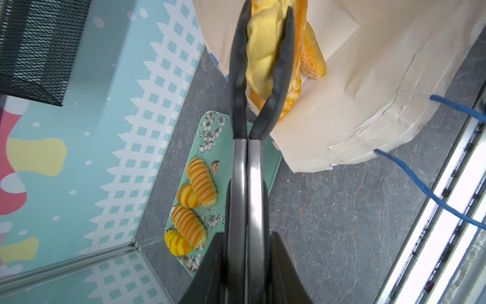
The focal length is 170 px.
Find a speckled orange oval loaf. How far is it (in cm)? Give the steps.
Position in the image: (198, 172)
Opposite edges: (192, 159), (212, 205)
Size in the image = √((212 − 192)² + (205 − 159)²) = 50 px
Actual size ≈ 14.5 cm
Depth = focal length × actual size ÷ size in the image = 170 × 14.5 ÷ 50 = 49.3 cm
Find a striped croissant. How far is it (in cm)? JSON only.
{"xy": [179, 247], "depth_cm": 50.6}
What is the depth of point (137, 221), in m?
0.735
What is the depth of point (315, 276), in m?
0.351
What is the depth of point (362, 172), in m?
0.334
